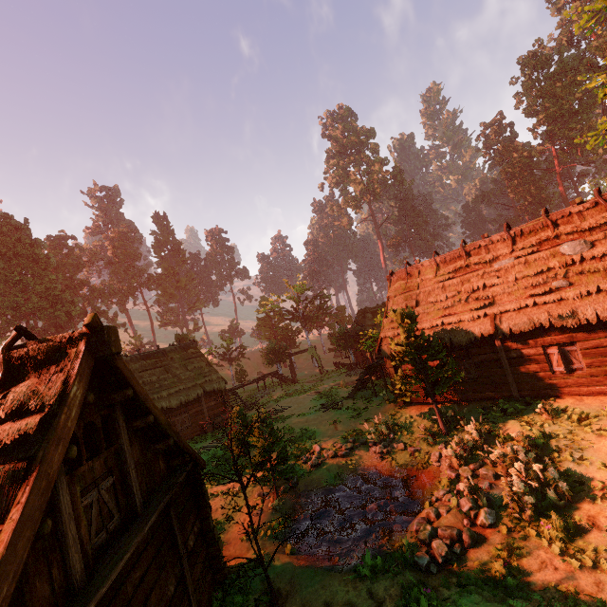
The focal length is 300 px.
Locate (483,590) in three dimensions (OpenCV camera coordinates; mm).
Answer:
(3986, 6362, 6730)

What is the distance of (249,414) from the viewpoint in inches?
1060

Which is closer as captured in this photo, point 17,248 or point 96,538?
point 96,538

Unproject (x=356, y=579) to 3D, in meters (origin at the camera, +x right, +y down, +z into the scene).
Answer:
(1.41, 7.38, 8.13)

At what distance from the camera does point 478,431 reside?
1258 cm

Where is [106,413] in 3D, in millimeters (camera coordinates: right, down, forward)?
(-4283, 2384, 6605)

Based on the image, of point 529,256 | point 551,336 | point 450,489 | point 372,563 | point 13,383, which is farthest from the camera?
point 529,256

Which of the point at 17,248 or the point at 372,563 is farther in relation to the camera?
the point at 17,248

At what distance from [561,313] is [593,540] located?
7910 mm

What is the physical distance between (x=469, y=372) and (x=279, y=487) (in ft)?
35.4

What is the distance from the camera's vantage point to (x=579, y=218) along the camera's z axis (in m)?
14.1

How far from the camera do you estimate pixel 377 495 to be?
489 inches

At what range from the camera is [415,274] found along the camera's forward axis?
19.8 m

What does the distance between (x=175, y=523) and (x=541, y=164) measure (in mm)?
80149

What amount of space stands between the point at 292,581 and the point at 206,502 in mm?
3337

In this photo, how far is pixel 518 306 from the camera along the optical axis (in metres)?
13.5

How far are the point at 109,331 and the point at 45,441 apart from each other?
2.19m

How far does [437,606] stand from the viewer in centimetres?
646

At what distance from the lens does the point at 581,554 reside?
6883mm

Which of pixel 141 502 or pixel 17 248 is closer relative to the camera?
pixel 141 502

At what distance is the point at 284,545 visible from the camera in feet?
34.4

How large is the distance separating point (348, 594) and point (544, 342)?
39.3ft

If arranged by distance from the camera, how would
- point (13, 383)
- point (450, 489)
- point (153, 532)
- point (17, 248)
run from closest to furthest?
point (13, 383) → point (153, 532) → point (450, 489) → point (17, 248)
